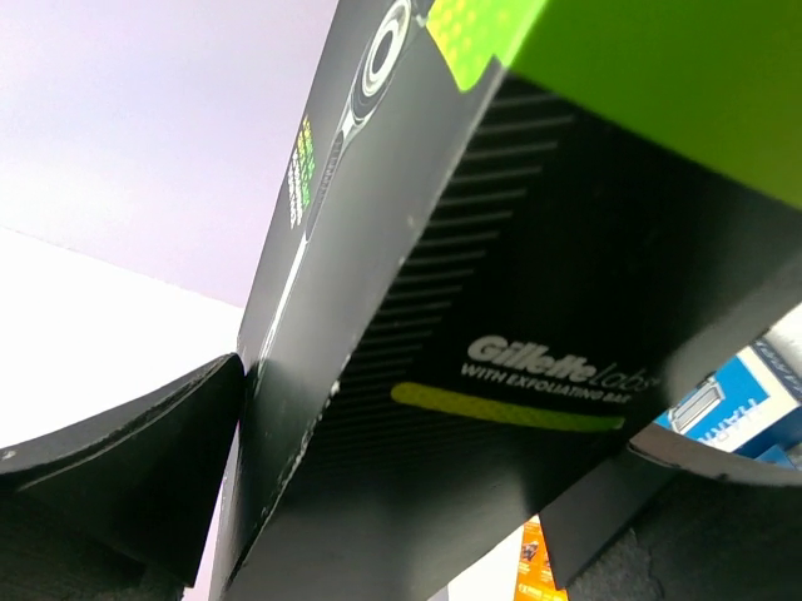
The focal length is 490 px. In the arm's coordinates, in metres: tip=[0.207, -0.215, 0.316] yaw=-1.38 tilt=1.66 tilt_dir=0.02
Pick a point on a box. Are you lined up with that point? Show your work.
Box: at (505, 269)
Spot straight below the gripper: (381, 362)
Error right in the picture ≈ 0.076 m
Error up in the picture ≈ -0.060 m (measured parallel to the ground, though from here the point appears above the landing spot)
Picture right, in the arm's axes = (cos(yaw), sin(yaw)) = (cos(-1.38), sin(-1.38)) = (0.190, -0.982)
Picture up, in the arm's axes = (-sin(yaw), cos(yaw)) = (0.982, 0.190)
Move = error right * picture right + error up * picture up = 0.076 * (0.190, -0.982) + (-0.060) * (0.982, 0.190) = (-0.044, -0.086) m
Target = tip + move = (0.207, -0.215) + (-0.044, -0.086) = (0.163, -0.301) m
Distance to move = sqrt((-0.044)^2 + (-0.086)^2) = 0.097 m
Lined up (within 0.02 m)? 0.097 >= 0.02, so no
